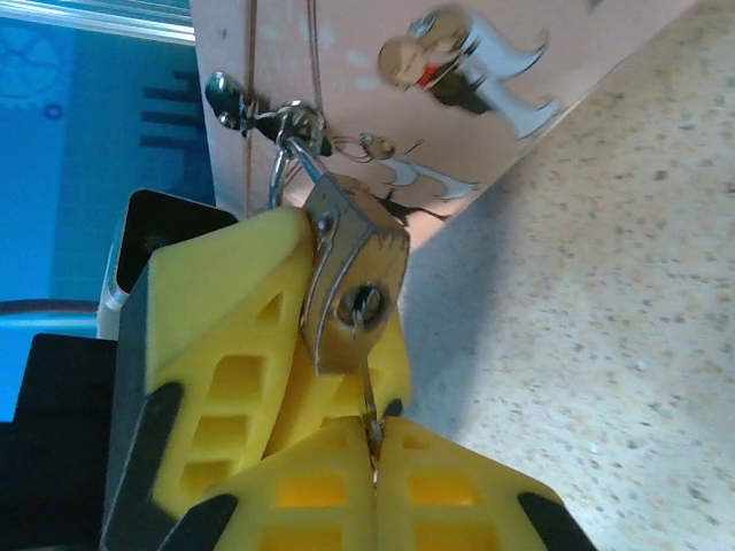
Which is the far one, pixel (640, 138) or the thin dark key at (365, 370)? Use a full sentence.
Between pixel (640, 138) and the thin dark key at (365, 370), the greater distance from the camera belongs to pixel (640, 138).
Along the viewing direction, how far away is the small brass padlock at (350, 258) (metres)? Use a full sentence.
The estimated depth of the small brass padlock at (350, 258) from the camera is 0.072 m.
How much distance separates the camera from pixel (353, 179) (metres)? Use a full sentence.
The z-distance from the camera to pixel (353, 179) is 0.085 m.
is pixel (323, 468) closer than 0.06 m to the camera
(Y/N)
N
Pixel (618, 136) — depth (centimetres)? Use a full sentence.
The distance between the lens and pixel (618, 136) is 16.2 cm.
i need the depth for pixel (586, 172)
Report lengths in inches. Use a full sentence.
The z-distance from the camera to pixel (586, 172) is 7.0 in.
